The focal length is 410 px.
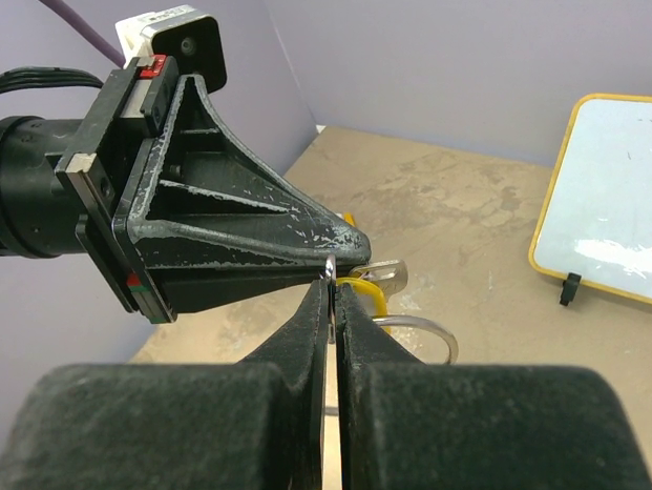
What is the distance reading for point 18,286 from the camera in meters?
0.518

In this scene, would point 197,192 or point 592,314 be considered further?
point 592,314

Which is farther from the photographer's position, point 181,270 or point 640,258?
point 640,258

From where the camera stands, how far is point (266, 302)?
0.623 meters

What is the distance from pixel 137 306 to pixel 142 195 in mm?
49

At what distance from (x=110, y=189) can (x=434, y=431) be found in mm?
135

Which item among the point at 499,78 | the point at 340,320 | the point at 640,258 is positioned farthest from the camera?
the point at 499,78

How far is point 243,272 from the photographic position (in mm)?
155

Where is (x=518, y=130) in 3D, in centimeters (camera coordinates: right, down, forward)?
(27.8, -16.5, 58.9)

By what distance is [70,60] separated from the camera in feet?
1.637

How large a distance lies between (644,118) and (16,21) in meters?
0.685

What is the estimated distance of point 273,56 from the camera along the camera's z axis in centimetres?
73.9

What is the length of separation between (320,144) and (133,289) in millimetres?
692

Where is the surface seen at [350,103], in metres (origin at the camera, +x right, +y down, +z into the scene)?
(0.045, -0.259, 0.758)

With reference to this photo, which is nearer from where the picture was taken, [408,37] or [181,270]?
[181,270]

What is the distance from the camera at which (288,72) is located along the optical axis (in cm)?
77.6

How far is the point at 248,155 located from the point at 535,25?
45.5 cm

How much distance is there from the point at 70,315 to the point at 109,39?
1.224ft

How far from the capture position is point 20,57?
462mm

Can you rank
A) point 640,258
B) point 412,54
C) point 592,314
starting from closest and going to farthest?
point 640,258
point 592,314
point 412,54

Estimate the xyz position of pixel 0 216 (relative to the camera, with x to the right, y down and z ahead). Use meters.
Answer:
(-0.121, -0.011, 0.154)

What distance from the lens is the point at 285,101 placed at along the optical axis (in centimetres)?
78.9

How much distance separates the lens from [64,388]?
0.034m
